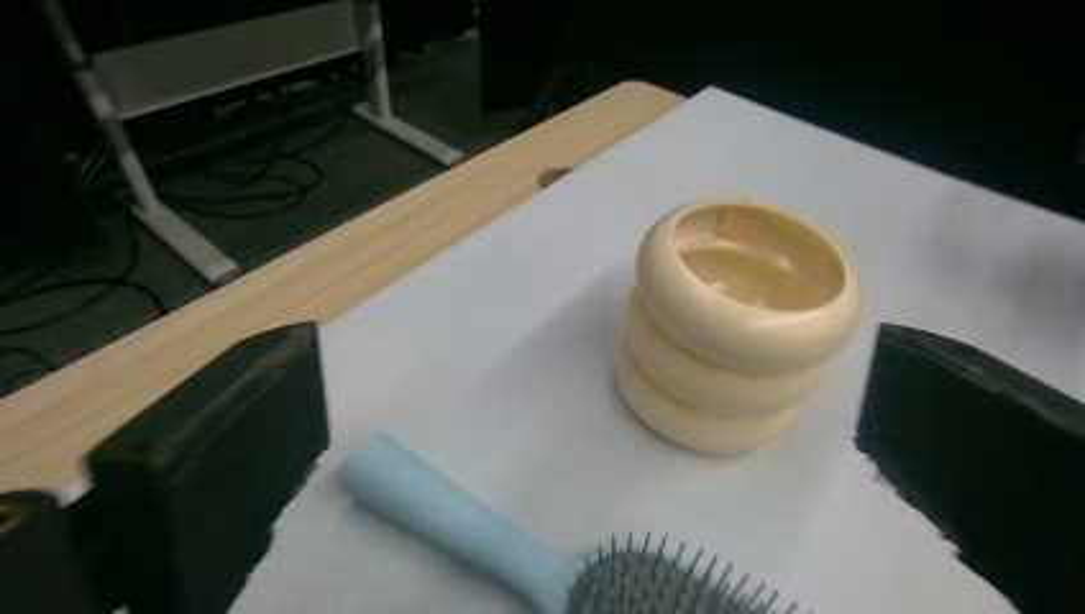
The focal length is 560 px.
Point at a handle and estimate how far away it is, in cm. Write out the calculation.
Position in the image: (397, 487)
Edges: (445, 550), (477, 501)
Span in the image = √((477 - 445)² + (550 - 501)²) = 59 px
Real span ≈ 2.4 cm
Depth = focal length · real span / span in the image = 560 · 2.4 / 59 = 22.8 cm
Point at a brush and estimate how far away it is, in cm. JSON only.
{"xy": [684, 584], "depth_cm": 21.3}
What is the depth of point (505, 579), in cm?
23.1
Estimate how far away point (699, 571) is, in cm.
24.8
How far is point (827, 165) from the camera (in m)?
0.516
